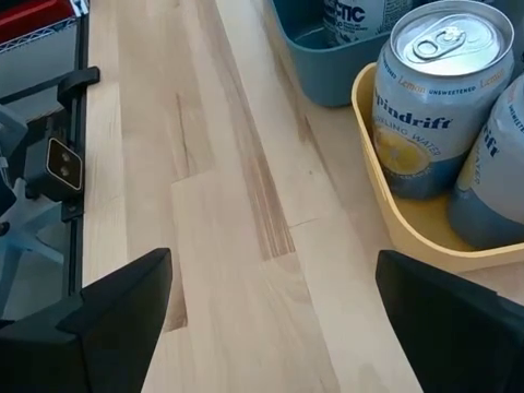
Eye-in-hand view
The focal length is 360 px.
To point my fingers straight at the can @ [445, 56], up or down in my image? -> up
how far ahead of the gripper tips is the can @ [445, 56] along its axis
I need it in centimetres. -> 9.1 cm
Does aligning the hand with the can @ [445, 56] involve moving right? -> yes
